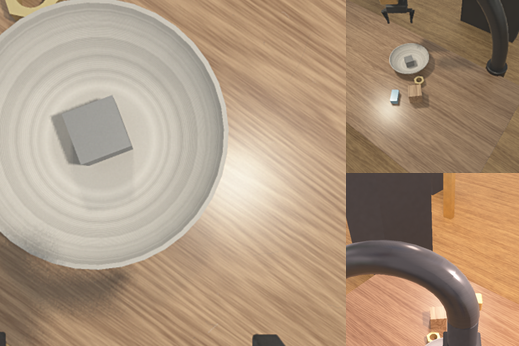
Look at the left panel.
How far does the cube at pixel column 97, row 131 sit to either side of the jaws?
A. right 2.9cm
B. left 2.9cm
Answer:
B. left 2.9cm
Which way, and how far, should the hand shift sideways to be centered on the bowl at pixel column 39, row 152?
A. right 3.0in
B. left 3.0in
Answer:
B. left 3.0in
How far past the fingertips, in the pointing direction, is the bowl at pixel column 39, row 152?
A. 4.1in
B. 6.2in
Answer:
B. 6.2in
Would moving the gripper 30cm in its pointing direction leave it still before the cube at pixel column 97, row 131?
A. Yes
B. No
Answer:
B. No
